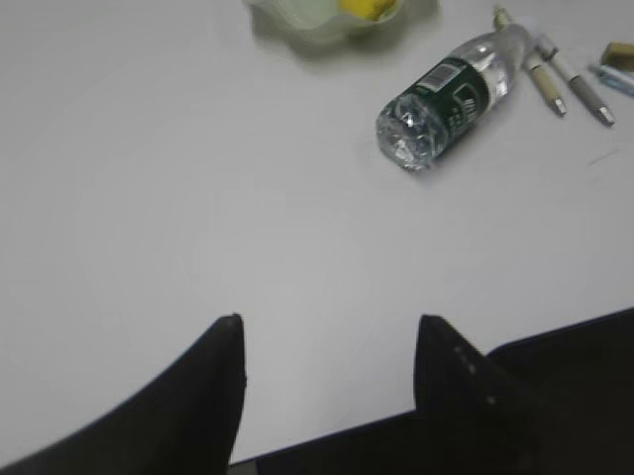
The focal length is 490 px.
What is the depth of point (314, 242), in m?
0.390
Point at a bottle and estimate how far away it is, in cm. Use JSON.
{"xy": [428, 118], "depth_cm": 37.5}
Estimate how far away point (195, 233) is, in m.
0.403
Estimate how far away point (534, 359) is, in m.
0.333
